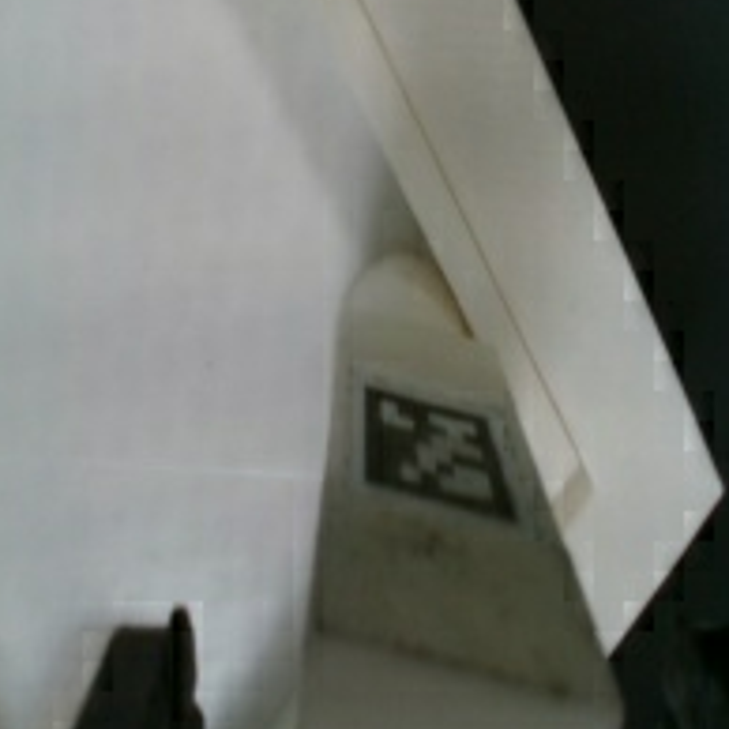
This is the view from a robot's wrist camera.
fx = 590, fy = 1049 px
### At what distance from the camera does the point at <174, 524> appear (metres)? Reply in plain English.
The depth of the point at <174, 524> is 0.150 m.

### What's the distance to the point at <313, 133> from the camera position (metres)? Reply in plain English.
In this image, the depth of the point at <313, 133> is roughly 0.132 m.

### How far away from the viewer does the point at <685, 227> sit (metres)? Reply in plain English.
The estimated depth of the point at <685, 227> from the camera is 0.137 m.

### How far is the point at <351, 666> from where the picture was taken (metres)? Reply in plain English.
The camera depth at the point at <351, 666> is 0.056 m.

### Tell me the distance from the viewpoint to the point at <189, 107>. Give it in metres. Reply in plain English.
From the lens, the point at <189, 107> is about 0.132 m away.

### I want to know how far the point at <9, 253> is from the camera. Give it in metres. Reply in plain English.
The estimated depth of the point at <9, 253> from the camera is 0.139 m.

